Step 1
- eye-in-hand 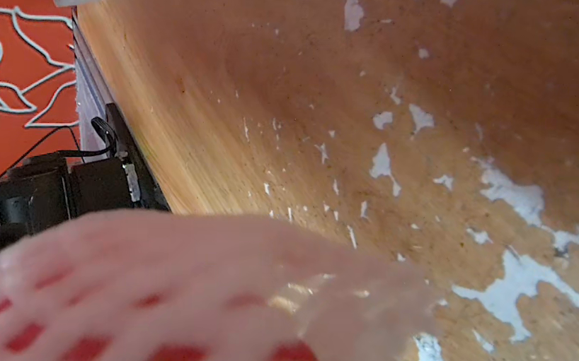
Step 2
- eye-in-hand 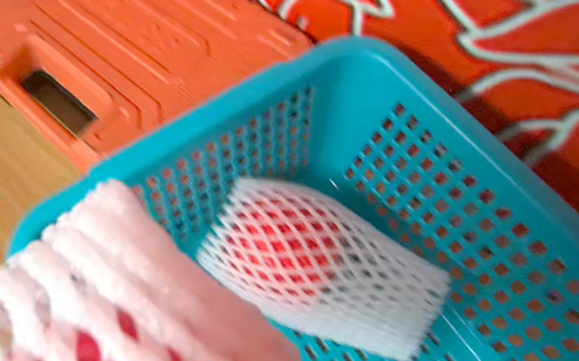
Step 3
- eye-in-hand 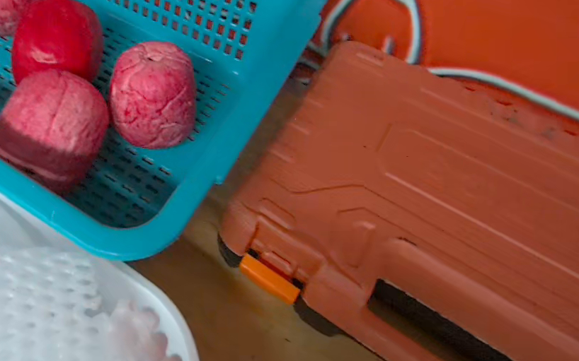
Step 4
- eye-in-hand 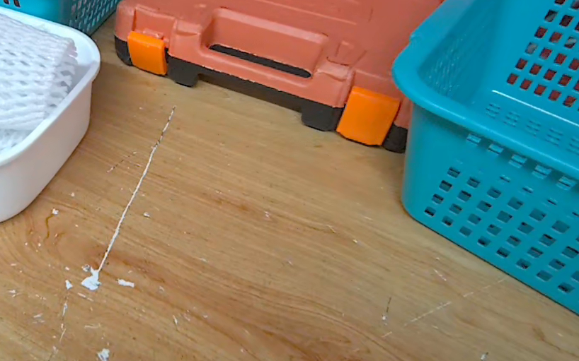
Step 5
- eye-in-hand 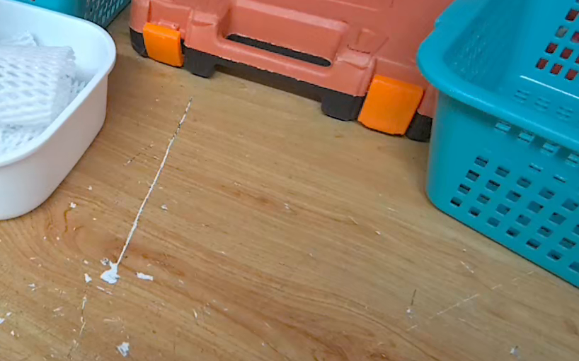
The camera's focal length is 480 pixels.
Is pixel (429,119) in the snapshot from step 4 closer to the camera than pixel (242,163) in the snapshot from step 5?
yes
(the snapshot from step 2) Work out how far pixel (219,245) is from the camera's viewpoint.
roughly 0.305 meters
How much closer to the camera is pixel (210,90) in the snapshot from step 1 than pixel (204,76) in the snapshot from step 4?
0.154 meters
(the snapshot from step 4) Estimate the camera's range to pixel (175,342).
roughly 0.265 meters
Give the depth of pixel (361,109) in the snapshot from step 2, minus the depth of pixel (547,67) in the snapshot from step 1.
0.210 meters
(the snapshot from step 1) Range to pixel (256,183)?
roughly 0.267 meters
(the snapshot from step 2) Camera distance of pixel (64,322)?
roughly 0.072 meters
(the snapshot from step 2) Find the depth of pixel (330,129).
roughly 0.365 meters
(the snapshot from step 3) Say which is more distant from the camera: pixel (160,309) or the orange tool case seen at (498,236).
the orange tool case seen at (498,236)
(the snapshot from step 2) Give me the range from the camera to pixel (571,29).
roughly 0.301 meters
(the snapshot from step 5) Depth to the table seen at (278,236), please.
roughly 0.327 meters
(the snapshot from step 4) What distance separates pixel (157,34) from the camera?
roughly 0.399 meters
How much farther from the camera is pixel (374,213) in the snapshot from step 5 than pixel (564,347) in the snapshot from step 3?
0.065 meters
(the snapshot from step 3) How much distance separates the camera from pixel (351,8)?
roughly 0.399 meters
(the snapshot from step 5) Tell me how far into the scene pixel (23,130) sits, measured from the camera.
roughly 0.281 meters
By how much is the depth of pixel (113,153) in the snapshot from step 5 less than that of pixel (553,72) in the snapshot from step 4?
0.151 meters
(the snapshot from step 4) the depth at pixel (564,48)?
roughly 0.478 meters
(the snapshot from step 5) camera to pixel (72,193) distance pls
roughly 0.308 meters
